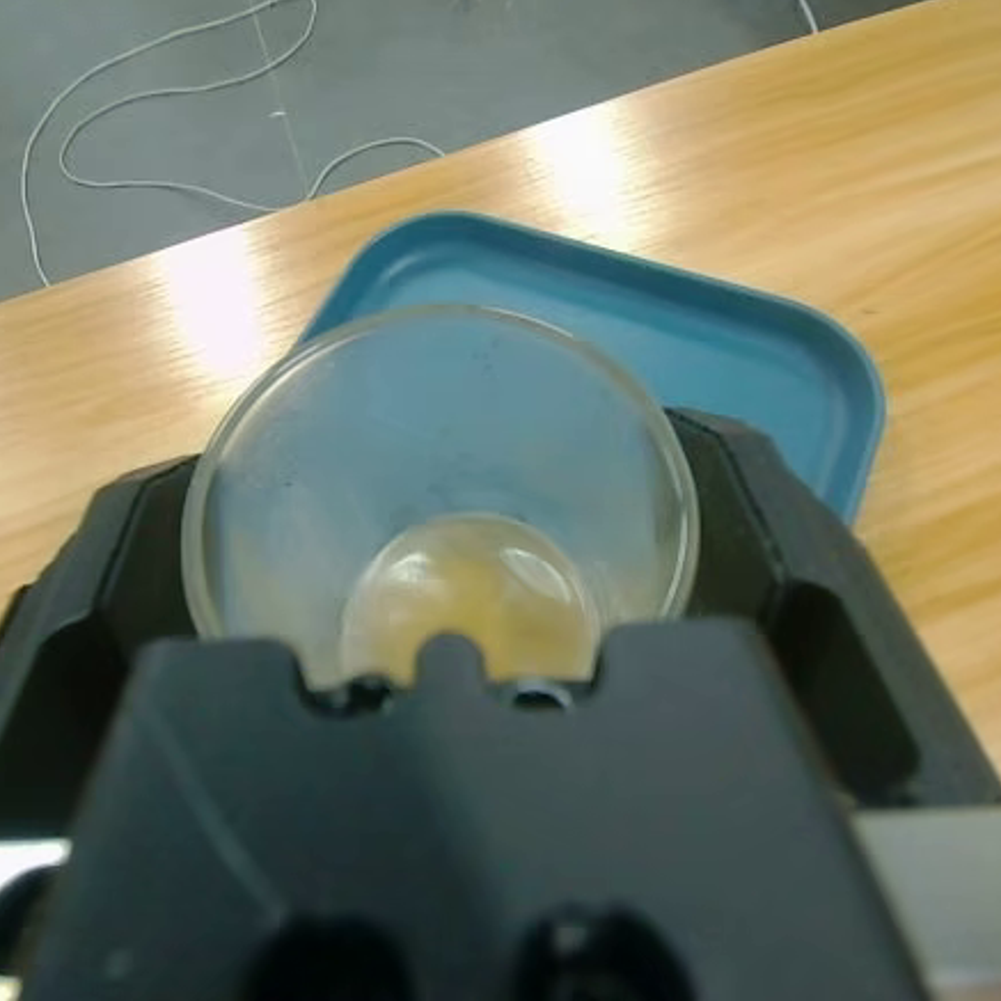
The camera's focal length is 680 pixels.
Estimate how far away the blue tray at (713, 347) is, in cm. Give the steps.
Real size ≈ 16.9 cm
Edge pixels: (357, 255), (881, 430)
Size in pixels = √((881 - 357)² + (430 - 255)²) = 552 px
Distance = focal length · real size / size in pixels = 680 · 16.9 / 552 = 20.8 cm
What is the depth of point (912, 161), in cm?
23.2
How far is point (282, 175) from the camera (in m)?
1.39
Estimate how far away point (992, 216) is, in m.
0.22
